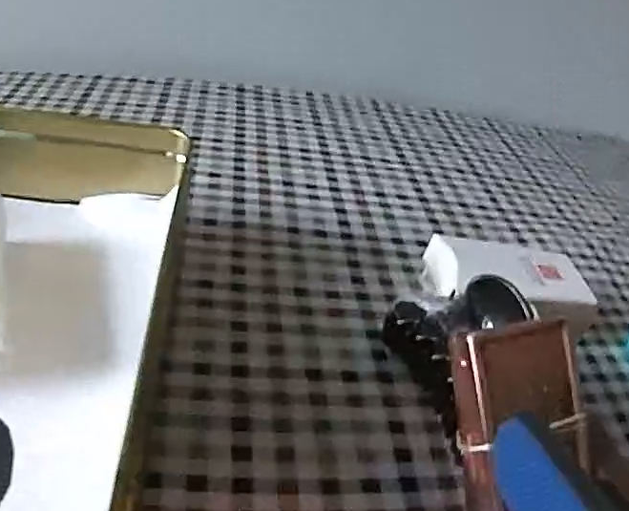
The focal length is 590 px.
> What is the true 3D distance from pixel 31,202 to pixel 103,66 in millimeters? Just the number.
223
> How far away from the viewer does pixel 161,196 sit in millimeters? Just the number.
249
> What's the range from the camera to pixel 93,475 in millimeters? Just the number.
150
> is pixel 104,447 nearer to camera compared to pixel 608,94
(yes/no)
Yes.
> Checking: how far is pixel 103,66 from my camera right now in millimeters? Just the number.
428
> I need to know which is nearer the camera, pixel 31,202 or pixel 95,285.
pixel 95,285
